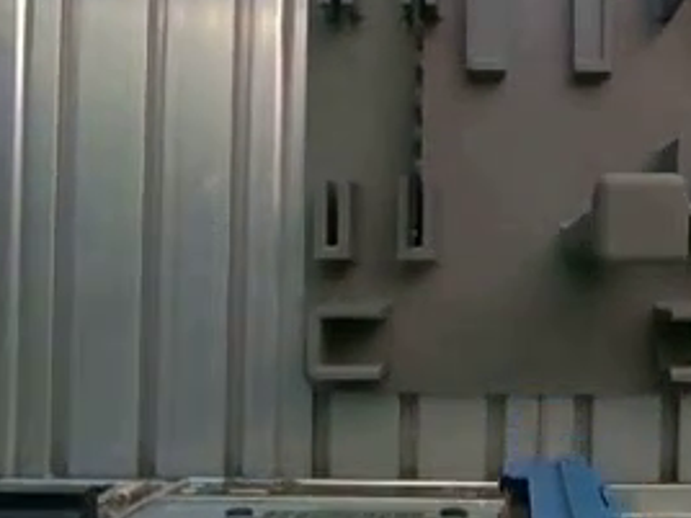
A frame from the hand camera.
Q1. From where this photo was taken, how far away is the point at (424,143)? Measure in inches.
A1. 18.0 in

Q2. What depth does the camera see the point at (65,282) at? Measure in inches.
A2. 19.2 in

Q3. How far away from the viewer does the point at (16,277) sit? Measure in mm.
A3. 491 mm

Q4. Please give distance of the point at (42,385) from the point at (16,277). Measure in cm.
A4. 5.0 cm

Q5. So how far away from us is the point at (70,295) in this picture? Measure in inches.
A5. 19.2 in

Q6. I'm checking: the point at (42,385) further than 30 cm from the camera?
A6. yes

